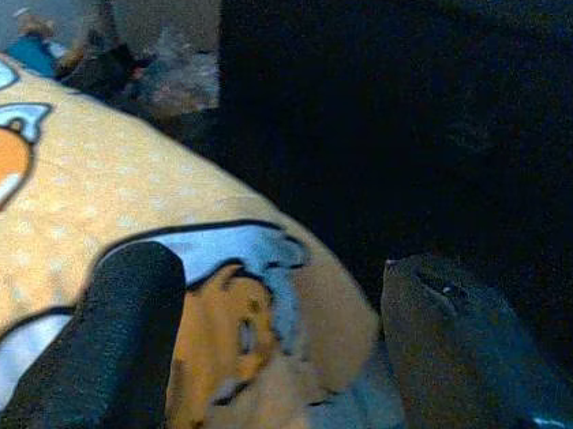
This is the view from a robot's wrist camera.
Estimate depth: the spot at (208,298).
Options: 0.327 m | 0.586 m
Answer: 0.327 m
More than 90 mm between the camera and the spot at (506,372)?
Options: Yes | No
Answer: No
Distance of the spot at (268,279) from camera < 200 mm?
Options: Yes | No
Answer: No
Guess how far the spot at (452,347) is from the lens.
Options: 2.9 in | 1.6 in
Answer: 2.9 in
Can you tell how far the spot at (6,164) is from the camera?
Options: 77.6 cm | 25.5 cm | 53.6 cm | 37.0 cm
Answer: 37.0 cm
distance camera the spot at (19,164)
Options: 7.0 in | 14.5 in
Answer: 14.5 in
